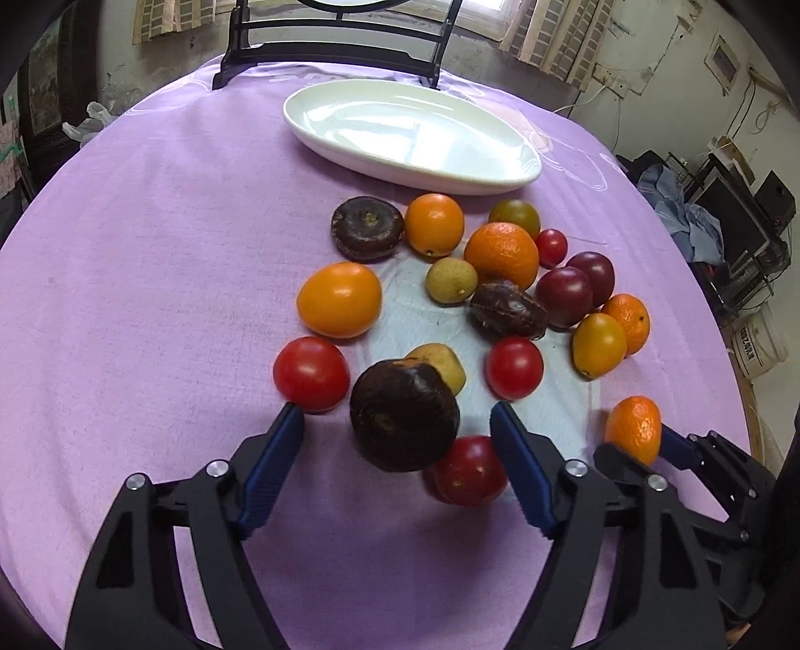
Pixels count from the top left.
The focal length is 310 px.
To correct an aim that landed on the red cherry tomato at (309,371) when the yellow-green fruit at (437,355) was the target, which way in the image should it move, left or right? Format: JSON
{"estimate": "right"}
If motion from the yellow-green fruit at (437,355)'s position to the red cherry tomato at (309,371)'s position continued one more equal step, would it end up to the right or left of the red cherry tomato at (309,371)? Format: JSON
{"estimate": "left"}
